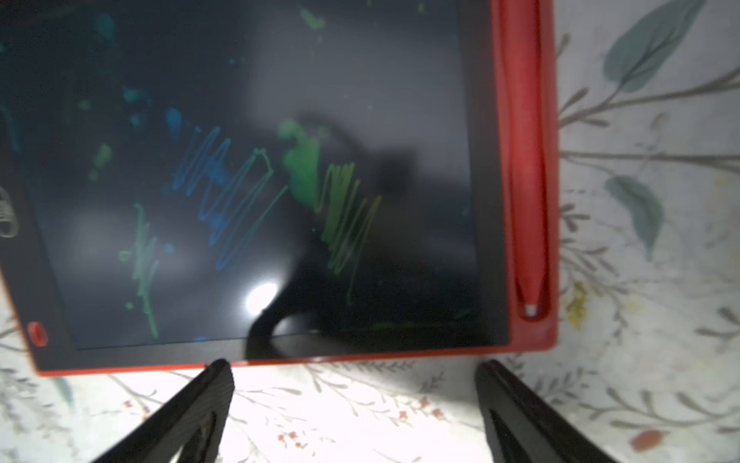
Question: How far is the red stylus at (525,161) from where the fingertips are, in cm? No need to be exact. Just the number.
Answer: 9

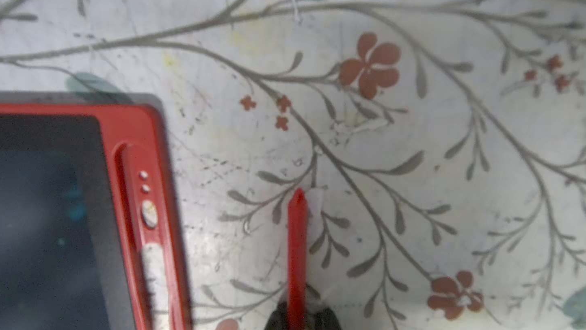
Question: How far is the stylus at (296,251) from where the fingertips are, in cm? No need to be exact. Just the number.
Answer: 3

